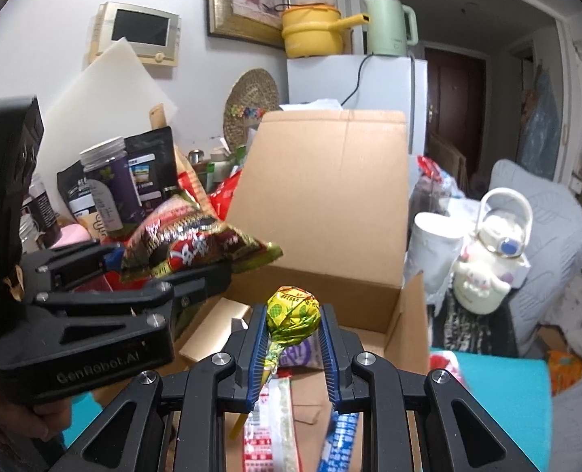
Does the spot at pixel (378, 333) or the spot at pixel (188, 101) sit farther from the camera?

The spot at pixel (188, 101)

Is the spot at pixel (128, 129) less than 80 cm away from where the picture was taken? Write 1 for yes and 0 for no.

1

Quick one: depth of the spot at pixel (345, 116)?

33.5 cm

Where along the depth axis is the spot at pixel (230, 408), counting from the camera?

6.1 cm

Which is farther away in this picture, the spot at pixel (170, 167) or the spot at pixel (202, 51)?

The spot at pixel (202, 51)

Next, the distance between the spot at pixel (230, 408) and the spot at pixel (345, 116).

37.2 cm

